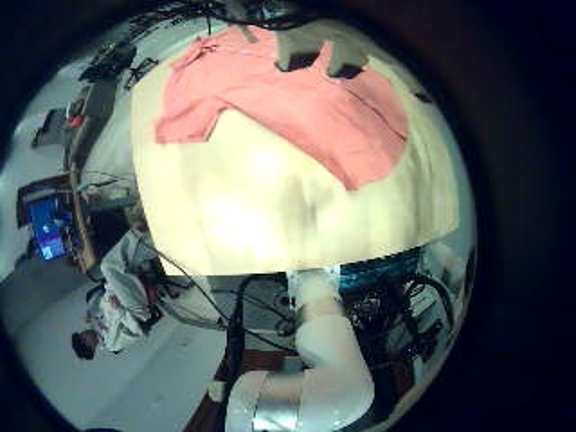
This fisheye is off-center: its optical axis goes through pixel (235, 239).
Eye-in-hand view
The depth of the point at (306, 126) is 0.18 metres.
Along the camera's viewing axis, the point at (179, 243) is 0.35 metres out.
Given the point at (339, 215) and the point at (193, 197), the farther one from the lens is the point at (193, 197).
The point at (281, 238) is at a depth of 0.26 metres.
